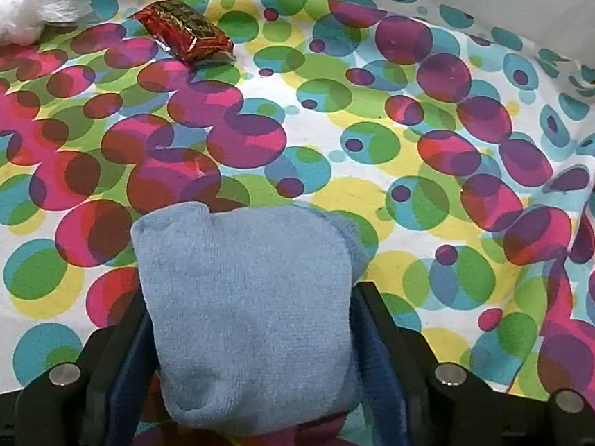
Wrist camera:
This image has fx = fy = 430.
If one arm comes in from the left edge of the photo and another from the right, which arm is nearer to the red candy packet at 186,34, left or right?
left

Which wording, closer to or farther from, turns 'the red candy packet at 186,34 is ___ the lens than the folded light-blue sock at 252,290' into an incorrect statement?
closer to

